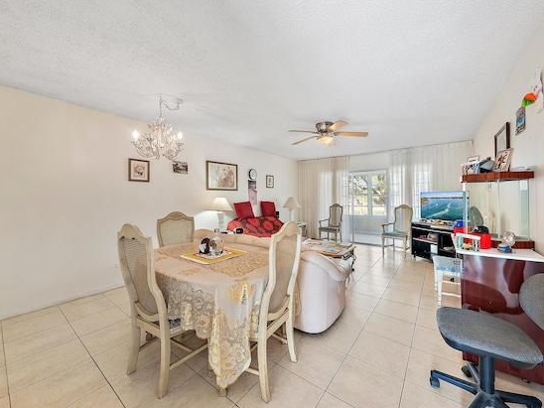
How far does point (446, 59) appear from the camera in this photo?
1.82 meters

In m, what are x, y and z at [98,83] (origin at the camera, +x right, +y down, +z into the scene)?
(-1.82, -1.27, 2.38)

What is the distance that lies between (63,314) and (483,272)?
4.08 meters

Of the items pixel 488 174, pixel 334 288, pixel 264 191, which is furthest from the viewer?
pixel 264 191

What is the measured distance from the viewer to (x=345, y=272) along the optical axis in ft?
7.45

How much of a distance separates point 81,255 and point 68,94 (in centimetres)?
198

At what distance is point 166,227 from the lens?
2868 mm

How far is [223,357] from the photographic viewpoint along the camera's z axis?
1.36m

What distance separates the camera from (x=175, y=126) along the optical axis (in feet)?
12.2

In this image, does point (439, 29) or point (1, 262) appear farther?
point (1, 262)

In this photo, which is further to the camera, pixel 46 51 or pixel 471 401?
pixel 46 51

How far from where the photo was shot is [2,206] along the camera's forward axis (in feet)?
8.16

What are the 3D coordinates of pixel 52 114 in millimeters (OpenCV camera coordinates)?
(-2639, -1081, 2754)

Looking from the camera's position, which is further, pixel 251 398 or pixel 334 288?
pixel 334 288

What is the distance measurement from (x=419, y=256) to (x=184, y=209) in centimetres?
469

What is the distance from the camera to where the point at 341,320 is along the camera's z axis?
2.33m

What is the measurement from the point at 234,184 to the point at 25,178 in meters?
3.09

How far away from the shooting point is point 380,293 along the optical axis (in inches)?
115

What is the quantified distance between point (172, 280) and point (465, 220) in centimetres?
256

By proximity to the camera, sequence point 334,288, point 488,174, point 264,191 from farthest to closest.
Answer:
point 264,191 > point 334,288 > point 488,174

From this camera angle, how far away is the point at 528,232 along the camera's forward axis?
1.62 meters

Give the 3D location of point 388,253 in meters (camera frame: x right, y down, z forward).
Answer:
(2.67, 1.12, 4.87)

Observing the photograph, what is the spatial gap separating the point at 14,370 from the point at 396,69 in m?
4.02
